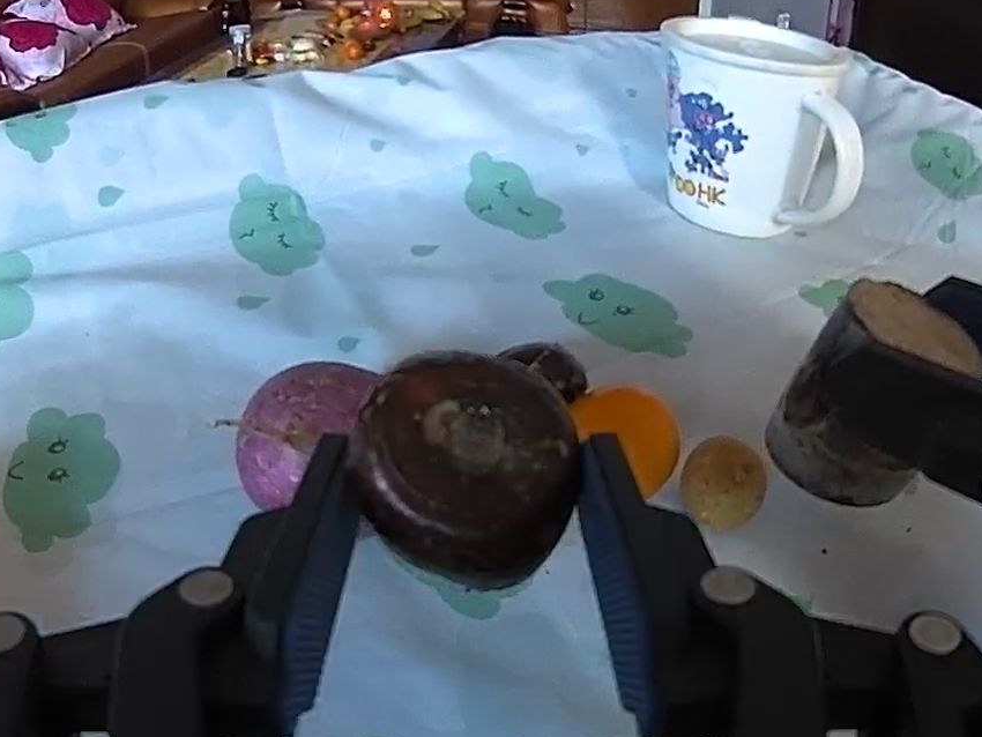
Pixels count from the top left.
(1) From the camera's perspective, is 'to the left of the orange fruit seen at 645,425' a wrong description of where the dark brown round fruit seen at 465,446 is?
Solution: no
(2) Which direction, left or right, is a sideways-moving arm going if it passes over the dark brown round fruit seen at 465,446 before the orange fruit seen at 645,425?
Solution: right
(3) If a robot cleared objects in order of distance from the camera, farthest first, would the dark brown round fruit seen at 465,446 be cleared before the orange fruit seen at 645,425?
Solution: no
